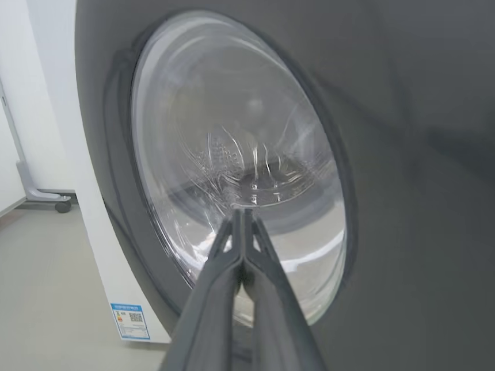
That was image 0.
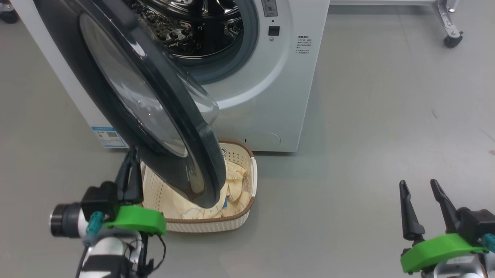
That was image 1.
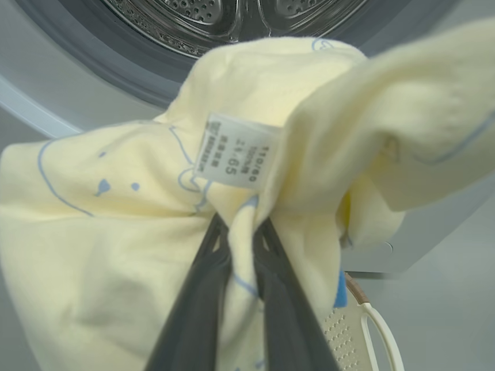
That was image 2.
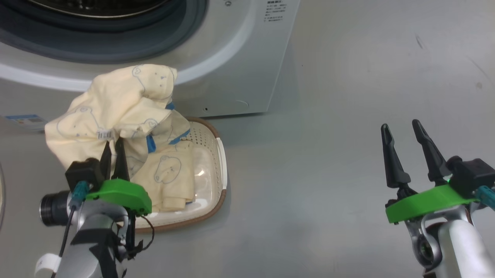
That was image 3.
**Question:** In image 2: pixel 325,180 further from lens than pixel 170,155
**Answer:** No.

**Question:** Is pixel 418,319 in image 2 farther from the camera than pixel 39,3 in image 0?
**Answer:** Yes.

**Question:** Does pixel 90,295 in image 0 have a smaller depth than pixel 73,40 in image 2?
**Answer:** No.

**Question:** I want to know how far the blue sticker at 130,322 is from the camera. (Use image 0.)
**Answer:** Approx. 568 millimeters.

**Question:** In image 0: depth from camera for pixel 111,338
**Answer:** Approx. 634 millimeters.

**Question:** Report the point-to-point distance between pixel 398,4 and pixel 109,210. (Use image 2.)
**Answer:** Approx. 216 millimeters.

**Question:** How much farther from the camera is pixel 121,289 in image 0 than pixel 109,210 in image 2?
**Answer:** 424 millimeters.

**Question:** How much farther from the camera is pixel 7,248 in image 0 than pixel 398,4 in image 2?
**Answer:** 763 millimeters.

